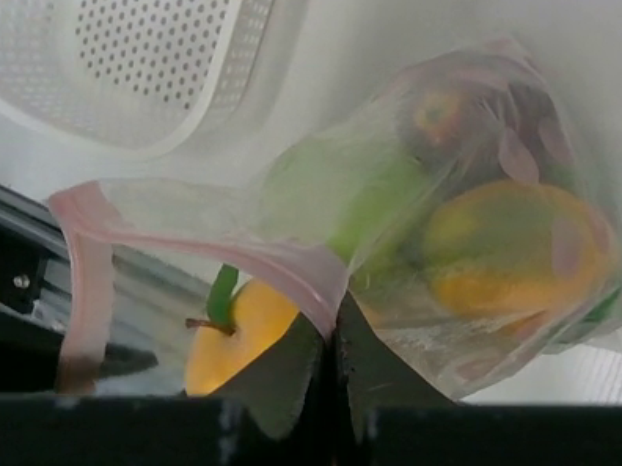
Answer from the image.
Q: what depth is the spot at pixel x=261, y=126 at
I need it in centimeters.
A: About 50.1 cm.
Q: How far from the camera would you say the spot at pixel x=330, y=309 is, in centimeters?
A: Roughly 12.8 cm.
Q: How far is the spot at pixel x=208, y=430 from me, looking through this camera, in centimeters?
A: It's roughly 3.6 cm from the lens.
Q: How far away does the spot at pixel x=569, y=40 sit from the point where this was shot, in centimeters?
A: It's about 40.9 cm away.
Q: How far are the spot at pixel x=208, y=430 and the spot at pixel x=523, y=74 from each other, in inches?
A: 16.5 in
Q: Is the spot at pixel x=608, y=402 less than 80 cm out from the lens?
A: Yes
